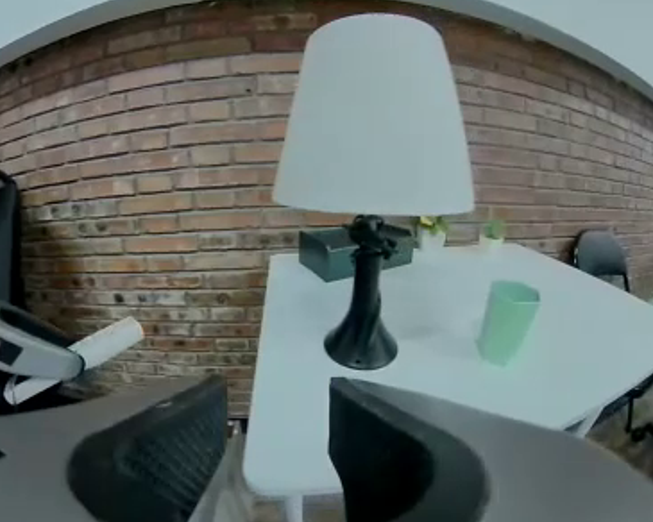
What's the extra depth of the surface at (59, 263) beyond the green cup located at (508, 322)?

Roughly 0.346 metres

What is the true 3D distance from the surface at (59, 263) to the green cup located at (508, 322)?

Roughly 1.150 metres

Need the closer of the surface at (308, 342) and the surface at (278, 99) to the camera.

The surface at (308, 342)

When you look at this photo, can you tell me which of the two, the surface at (356, 68) or the surface at (292, 0), is positioned farther away from the camera that took it?

The surface at (292, 0)

Next, the distance between the surface at (292, 0) and the surface at (308, 342).

Roughly 0.812 metres

The surface at (473, 363) and the surface at (65, 190): distance?

Roughly 1.067 metres

The surface at (473, 363) and the surface at (65, 190): which is further from the camera?

The surface at (65, 190)

